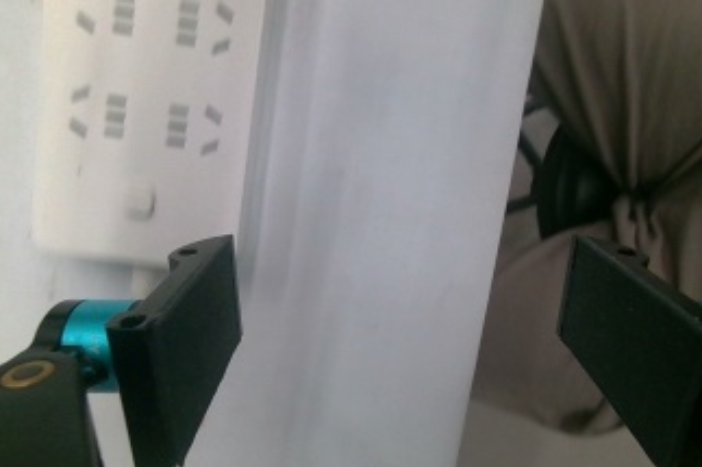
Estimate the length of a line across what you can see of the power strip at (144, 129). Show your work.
True span ≈ 8.4 cm
Endpoints: (40, 124), (249, 135)
Apparent span = √((249 - 40)² + (135 - 124)²) = 209 px
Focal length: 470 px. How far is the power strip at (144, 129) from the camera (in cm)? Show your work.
Distance from the camera = focal length × true span / apparent span = 470 × 8.4 / 209 = 18.9 cm
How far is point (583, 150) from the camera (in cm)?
48.1
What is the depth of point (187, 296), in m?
0.085
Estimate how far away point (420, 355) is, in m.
0.256
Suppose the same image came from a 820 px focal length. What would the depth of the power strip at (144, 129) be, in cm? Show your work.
Distance from the camera = focal length × true span / apparent span = 820 × 8.4 / 209 = 33.0 cm
